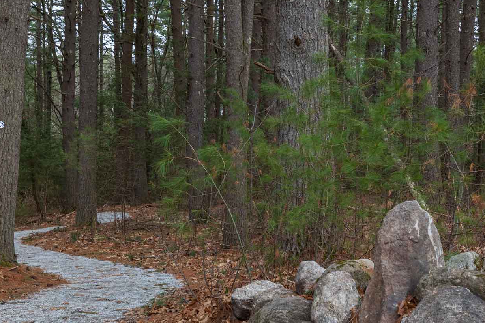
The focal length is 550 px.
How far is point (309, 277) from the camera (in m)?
5.109
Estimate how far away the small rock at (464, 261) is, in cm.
495.3
